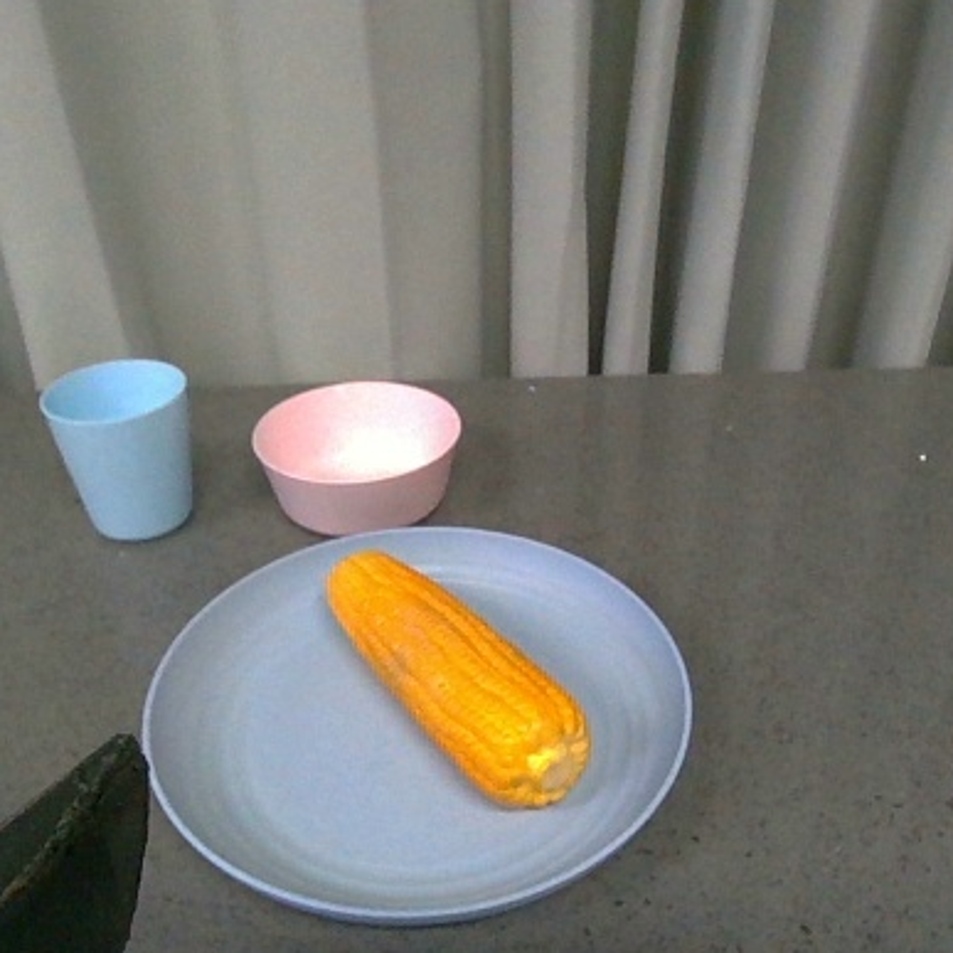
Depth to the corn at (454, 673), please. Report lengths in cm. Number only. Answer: 38.8
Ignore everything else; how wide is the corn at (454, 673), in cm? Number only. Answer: 4.9
